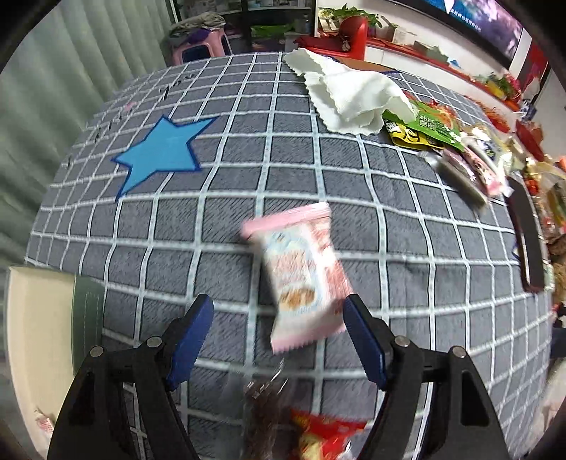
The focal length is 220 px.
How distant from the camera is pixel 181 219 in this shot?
0.150 meters

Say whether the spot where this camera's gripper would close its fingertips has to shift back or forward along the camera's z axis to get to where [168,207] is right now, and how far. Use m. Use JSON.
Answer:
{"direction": "forward", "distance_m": 0.024}

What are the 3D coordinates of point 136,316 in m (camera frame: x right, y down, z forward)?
(-0.101, 0.054, 0.125)

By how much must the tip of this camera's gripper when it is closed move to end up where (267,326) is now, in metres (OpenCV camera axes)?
(-0.006, 0.016, -0.007)

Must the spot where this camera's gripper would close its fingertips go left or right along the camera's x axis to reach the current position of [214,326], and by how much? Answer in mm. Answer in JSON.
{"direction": "left", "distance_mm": 39}

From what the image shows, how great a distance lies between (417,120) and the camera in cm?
17.1

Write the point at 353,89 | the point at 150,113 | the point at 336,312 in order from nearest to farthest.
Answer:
the point at 336,312
the point at 353,89
the point at 150,113

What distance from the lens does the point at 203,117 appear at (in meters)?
0.200

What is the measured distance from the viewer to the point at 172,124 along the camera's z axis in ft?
0.656

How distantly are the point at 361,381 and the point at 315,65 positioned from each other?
33.1 cm

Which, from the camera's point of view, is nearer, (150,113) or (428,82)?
(150,113)

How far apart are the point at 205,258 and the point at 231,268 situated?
20 millimetres

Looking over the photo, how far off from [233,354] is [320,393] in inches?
2.30

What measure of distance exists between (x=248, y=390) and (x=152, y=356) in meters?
0.064

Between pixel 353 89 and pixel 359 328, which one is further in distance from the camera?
pixel 353 89

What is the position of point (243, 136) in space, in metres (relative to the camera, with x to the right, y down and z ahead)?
(-0.032, -0.096, 0.183)

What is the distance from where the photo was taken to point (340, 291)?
0.116m

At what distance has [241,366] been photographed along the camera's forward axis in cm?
11.4

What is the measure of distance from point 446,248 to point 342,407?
0.463 ft

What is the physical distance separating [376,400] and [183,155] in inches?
9.73

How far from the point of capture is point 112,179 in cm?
17.4

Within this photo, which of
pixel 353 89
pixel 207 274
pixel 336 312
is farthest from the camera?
pixel 353 89

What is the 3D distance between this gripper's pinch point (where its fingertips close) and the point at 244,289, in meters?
0.021

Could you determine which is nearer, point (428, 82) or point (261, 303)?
point (261, 303)

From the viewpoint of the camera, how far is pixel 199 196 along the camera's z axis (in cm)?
15.7

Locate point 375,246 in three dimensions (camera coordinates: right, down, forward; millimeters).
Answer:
(67, 4, 139)

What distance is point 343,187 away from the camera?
158mm
